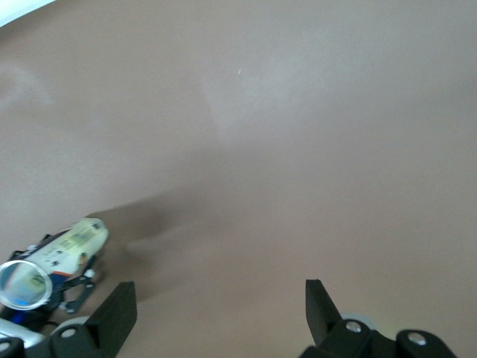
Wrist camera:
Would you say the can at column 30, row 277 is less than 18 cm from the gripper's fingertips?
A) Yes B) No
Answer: B
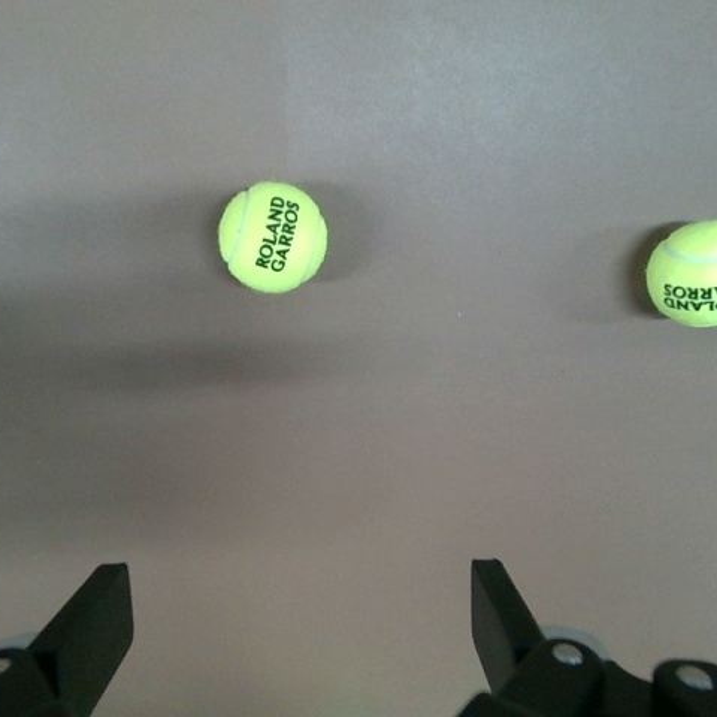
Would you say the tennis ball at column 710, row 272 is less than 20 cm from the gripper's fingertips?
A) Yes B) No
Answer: B
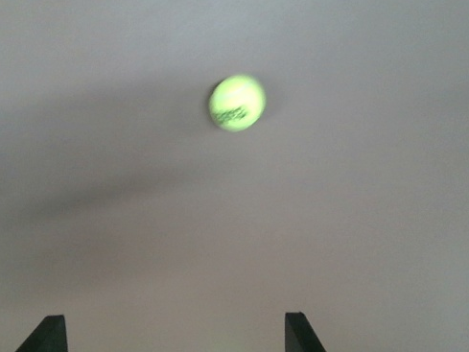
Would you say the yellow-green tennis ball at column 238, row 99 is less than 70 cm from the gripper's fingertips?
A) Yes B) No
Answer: A
